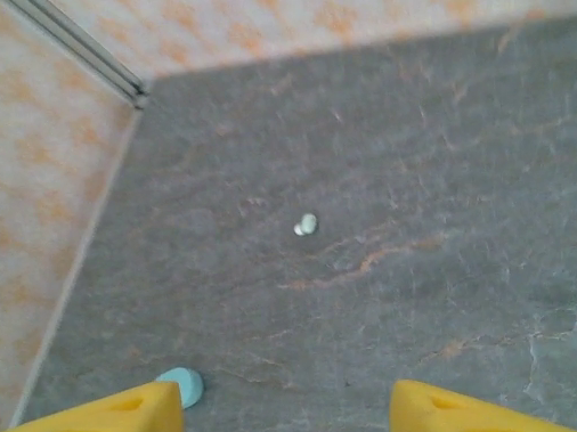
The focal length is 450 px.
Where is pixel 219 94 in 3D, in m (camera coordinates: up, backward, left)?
(0.180, -0.664, 0.102)

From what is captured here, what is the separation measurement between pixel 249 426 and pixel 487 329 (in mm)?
244

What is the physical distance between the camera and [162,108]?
722 mm

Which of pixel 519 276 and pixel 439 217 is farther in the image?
pixel 439 217

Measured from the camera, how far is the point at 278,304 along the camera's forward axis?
47.3cm

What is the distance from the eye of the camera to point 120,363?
0.55 meters

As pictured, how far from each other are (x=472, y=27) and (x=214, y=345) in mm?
451

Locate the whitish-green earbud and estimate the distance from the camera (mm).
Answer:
(306, 225), 483 mm

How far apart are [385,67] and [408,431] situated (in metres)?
0.51

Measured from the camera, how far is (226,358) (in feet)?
1.57

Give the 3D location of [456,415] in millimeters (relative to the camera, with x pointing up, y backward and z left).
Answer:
(-33, -73, -28)

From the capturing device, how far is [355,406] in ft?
1.29

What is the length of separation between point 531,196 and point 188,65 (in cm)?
55.0

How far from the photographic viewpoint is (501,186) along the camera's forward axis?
410 mm

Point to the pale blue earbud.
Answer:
(183, 386)

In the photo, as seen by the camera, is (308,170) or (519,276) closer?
(519,276)

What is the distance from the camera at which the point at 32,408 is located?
1.962 feet

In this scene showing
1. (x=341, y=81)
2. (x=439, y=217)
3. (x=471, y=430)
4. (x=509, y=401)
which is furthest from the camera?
(x=341, y=81)

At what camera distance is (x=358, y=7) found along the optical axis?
20.80 inches
